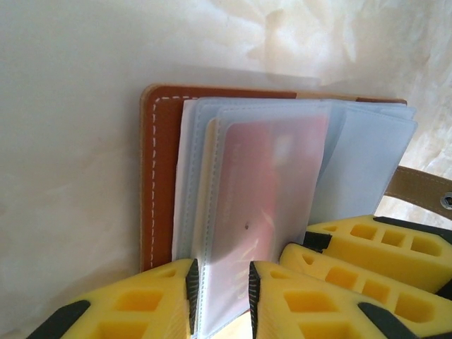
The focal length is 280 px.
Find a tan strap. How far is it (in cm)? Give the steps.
Position in the image: (424, 193)
Endpoints: (418, 205), (430, 174)
Size in the image = √((430 - 418)² + (205 - 174)²) = 33 px
Real size ≈ 2.0 cm
Distance from the camera = focal length · real size / size in the image = 280 · 2.0 / 33 = 17.0 cm
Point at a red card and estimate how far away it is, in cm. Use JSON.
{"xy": [275, 183], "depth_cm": 10.5}
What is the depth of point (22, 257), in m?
0.068
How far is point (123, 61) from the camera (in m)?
0.067
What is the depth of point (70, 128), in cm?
6.5
